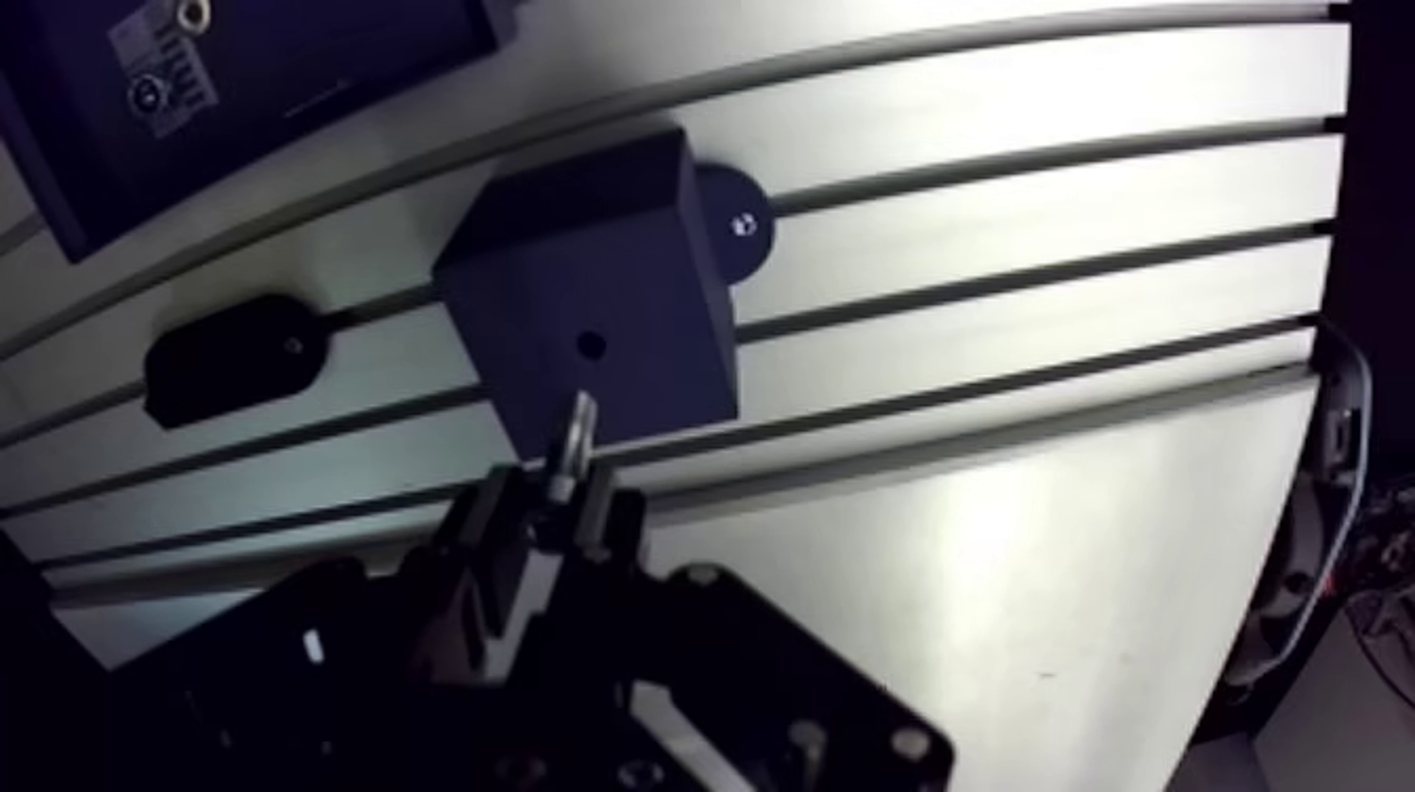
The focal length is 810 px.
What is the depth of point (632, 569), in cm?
13.3
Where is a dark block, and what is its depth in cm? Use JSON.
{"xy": [582, 289], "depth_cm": 22.5}
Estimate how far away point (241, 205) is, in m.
0.275
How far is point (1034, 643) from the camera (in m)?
0.425
